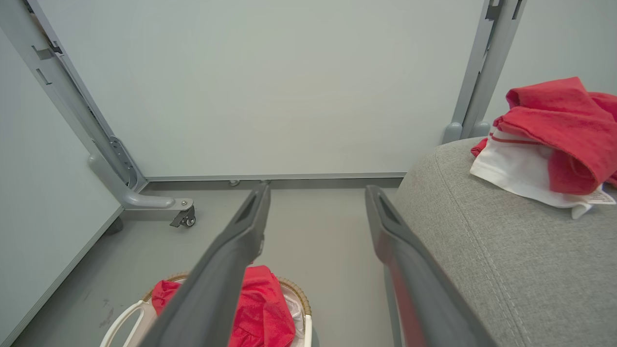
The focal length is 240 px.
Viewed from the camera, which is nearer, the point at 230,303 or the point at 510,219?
the point at 230,303

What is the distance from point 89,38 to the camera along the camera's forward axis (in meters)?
0.537

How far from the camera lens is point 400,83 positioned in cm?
55.8

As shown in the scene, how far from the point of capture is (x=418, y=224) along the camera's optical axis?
12.50 inches

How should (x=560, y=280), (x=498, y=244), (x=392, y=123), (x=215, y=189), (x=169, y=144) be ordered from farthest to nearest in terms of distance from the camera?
(x=215, y=189)
(x=169, y=144)
(x=392, y=123)
(x=498, y=244)
(x=560, y=280)

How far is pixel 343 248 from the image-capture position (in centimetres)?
61.3

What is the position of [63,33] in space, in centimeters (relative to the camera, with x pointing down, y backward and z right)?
(-33.6, -53.1, -58.7)

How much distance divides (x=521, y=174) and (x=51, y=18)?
938 mm

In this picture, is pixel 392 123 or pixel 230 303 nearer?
pixel 230 303

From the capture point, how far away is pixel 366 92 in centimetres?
57.7

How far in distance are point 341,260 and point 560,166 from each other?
1.520 ft

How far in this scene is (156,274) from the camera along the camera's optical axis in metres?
0.605

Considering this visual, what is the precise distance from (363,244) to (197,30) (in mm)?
641

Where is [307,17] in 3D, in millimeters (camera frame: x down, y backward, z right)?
(-324, -490, -2)

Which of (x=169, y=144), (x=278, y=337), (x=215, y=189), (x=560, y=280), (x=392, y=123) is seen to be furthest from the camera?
(x=215, y=189)

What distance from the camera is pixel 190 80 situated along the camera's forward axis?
58.9 cm

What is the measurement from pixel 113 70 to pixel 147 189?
1.496ft

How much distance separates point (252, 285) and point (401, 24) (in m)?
0.576

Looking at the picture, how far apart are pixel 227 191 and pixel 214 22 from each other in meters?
0.519

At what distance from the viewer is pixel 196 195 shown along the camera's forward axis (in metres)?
0.833

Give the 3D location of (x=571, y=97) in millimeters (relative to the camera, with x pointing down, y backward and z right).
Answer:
(-68, -202, 236)

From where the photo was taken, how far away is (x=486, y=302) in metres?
0.200

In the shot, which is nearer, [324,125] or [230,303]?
[230,303]
